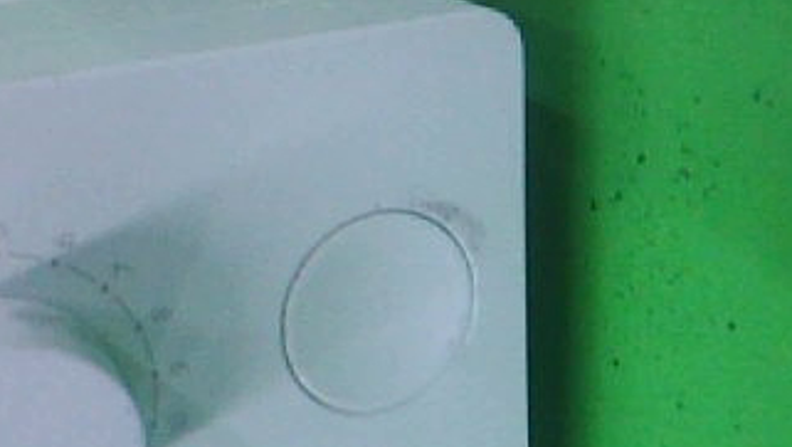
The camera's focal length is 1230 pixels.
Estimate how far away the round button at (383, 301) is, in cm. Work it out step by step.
Real span ~ 3.5 cm
Endpoints: (314, 396), (441, 223)
Apparent span = sqrt((441 - 314)**2 + (396 - 223)**2) = 215 px
Distance = focal length * real span / apparent span = 1230 * 3.5 / 215 = 20.0 cm
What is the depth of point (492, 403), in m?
0.218
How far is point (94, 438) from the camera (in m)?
0.170
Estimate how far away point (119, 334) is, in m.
0.184
